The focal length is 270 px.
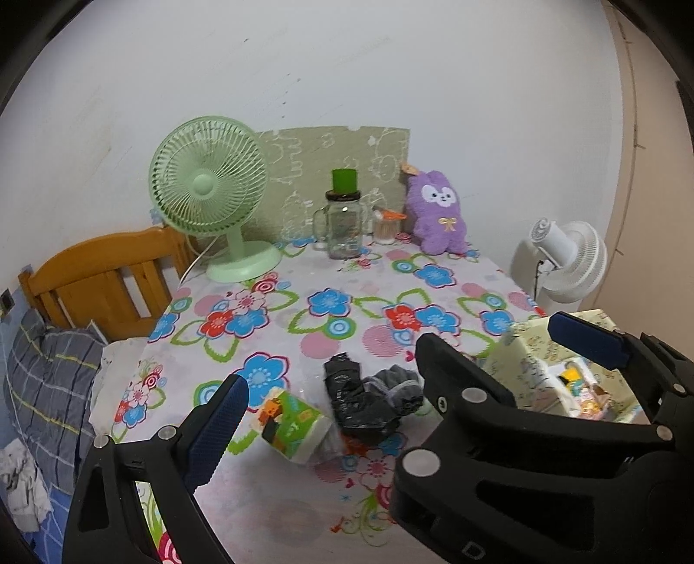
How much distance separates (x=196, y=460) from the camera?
0.07 meters

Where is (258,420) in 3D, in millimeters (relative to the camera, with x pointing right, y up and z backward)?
(-90, -116, -236)

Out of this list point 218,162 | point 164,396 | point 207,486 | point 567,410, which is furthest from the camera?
point 218,162

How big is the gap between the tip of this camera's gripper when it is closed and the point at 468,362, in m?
0.07

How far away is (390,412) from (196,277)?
1.641 feet

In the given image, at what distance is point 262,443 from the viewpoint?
0.784 feet

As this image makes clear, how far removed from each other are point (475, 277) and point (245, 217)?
0.46 metres

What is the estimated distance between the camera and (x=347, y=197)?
1.605ft

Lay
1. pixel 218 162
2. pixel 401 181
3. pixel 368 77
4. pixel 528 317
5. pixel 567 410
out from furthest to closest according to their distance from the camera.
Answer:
pixel 401 181 > pixel 368 77 > pixel 528 317 > pixel 218 162 > pixel 567 410

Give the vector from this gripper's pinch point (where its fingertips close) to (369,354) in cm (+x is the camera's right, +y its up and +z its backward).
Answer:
(2.6, -3.2, -21.3)

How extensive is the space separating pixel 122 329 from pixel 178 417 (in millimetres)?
697

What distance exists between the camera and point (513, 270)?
0.85 m

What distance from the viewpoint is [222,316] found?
1.341ft

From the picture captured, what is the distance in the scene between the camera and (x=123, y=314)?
2.104 feet

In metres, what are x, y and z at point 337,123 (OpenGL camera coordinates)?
(-0.029, 0.414, -0.516)

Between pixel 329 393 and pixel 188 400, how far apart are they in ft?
0.61

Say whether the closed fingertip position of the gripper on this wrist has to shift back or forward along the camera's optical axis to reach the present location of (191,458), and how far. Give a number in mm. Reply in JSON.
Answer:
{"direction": "back", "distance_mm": 68}

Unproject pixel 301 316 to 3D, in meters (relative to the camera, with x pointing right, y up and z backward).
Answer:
(-0.075, -0.021, -0.408)

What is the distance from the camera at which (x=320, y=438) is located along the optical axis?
219 millimetres

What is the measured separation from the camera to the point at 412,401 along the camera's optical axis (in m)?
0.25

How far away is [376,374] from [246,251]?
1.405ft

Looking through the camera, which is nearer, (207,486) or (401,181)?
(207,486)

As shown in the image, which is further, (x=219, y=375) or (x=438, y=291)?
(x=438, y=291)

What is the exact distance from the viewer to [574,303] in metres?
1.01

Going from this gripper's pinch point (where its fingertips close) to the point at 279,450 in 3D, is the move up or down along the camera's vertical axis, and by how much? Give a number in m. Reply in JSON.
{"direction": "down", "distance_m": 0.096}

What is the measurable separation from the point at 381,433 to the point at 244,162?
412 mm

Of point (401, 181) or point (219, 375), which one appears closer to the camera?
point (219, 375)
